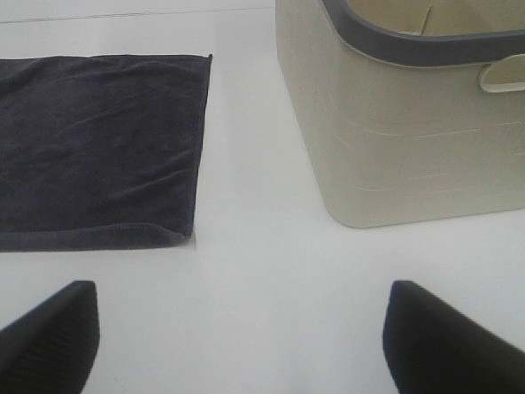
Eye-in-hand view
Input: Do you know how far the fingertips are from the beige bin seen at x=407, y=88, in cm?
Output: About 21.2 cm.
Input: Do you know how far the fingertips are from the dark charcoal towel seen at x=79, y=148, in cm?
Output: About 44.0 cm.
